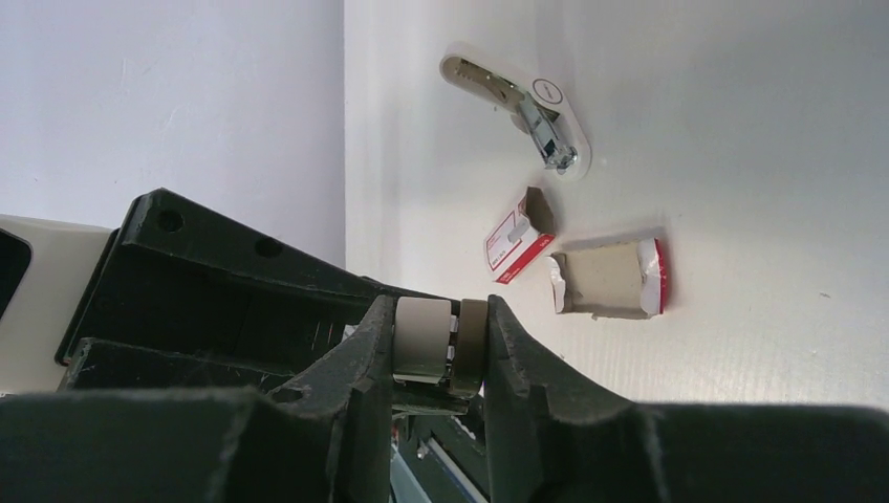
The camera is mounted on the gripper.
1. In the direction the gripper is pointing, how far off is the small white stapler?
16.5 centimetres
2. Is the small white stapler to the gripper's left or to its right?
right
